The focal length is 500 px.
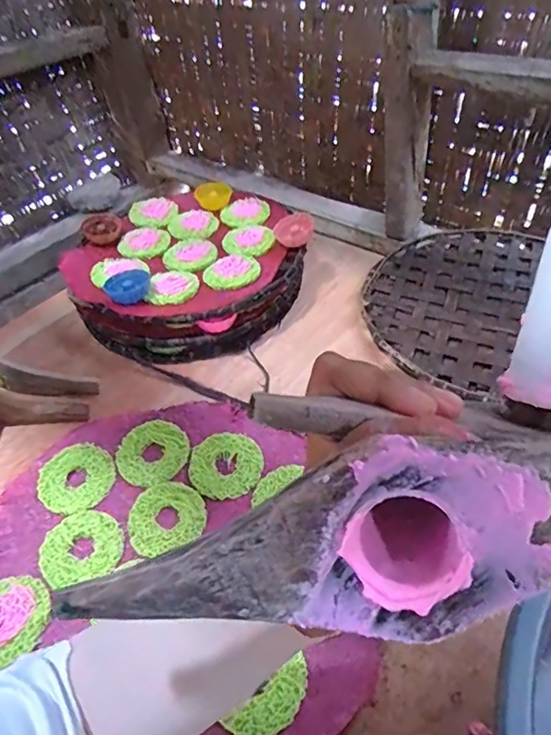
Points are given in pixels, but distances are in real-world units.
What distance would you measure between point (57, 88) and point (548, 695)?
135.6cm

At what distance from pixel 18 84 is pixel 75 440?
2.715 ft

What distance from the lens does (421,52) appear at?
0.71 m

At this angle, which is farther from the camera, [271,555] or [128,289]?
[128,289]

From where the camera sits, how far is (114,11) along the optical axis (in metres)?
1.08

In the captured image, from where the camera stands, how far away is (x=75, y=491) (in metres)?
0.55

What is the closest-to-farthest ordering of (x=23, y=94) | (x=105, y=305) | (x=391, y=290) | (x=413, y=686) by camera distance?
(x=413, y=686), (x=105, y=305), (x=391, y=290), (x=23, y=94)

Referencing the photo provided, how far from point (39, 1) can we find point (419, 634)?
1.30 meters

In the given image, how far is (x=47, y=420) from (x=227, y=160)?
2.645ft

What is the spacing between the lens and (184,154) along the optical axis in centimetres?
129.4

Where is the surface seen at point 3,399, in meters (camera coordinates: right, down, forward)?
(-0.338, 0.040, 0.619)

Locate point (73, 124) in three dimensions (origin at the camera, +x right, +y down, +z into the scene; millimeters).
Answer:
(-491, -591, 1210)

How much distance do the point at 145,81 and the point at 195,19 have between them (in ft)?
0.93

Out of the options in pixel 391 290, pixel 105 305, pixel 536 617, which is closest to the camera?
pixel 536 617

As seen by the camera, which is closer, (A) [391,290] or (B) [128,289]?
(B) [128,289]

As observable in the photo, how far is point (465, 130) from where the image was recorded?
0.84 metres

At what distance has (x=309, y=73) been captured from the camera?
3.099 feet

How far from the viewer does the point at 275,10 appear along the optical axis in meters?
0.90

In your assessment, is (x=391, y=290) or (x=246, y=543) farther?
(x=391, y=290)

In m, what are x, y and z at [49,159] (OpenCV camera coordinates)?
(-0.548, -0.504, 1.207)

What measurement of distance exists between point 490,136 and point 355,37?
290 mm

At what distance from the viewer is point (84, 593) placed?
20.0 centimetres

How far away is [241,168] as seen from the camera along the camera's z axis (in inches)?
45.93
